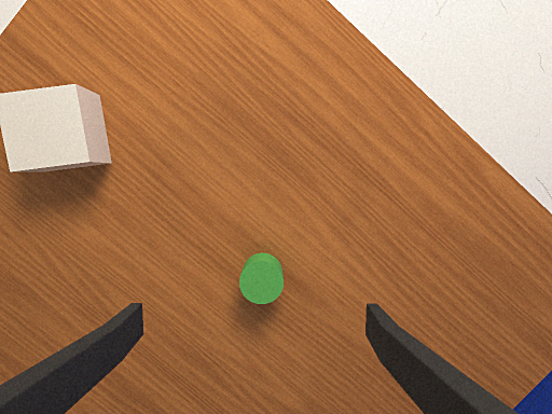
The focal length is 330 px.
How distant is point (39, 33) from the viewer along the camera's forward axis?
216mm

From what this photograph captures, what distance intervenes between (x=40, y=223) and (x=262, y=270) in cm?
15.9

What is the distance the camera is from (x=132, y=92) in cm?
22.1

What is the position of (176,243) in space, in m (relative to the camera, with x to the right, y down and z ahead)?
(-0.070, 0.025, 0.231)

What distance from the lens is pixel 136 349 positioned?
0.239m

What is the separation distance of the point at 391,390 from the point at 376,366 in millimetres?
23

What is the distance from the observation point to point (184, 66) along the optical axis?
0.219m

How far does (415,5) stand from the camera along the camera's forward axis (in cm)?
21.9

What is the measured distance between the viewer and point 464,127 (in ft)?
0.745

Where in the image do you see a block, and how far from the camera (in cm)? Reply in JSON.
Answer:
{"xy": [53, 128], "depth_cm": 19.6}

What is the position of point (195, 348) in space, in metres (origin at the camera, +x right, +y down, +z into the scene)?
(-0.059, 0.103, 0.239)

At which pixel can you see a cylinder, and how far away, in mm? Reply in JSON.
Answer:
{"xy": [261, 278], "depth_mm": 212}

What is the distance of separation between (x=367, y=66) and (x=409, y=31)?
36 mm

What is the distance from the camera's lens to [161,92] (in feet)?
0.725

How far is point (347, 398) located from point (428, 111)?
0.215 meters

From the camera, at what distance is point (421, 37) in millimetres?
221
